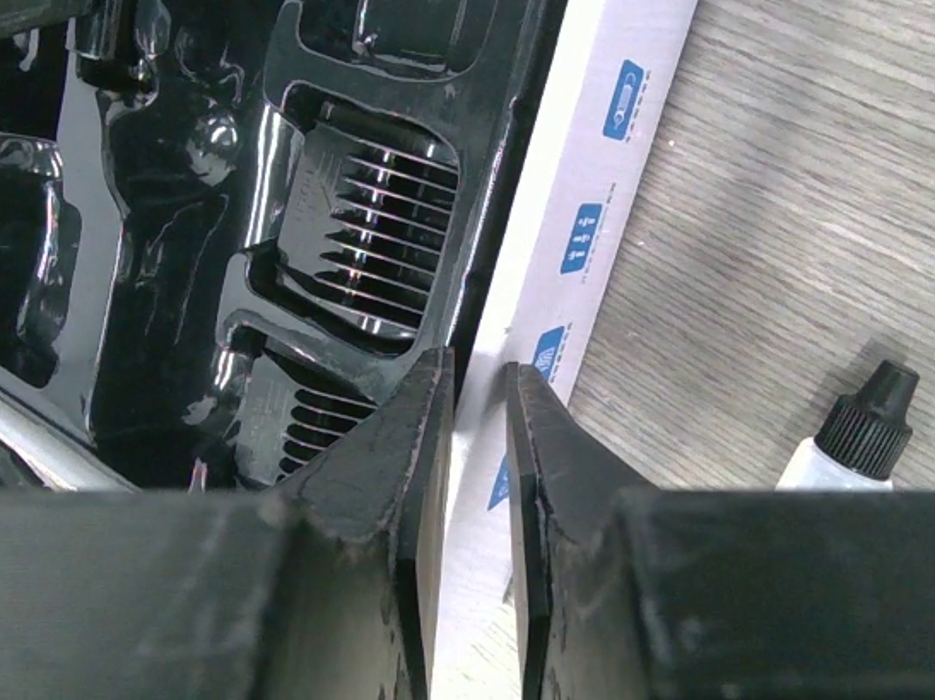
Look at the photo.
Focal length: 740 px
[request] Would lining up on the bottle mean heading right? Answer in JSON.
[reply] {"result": true}
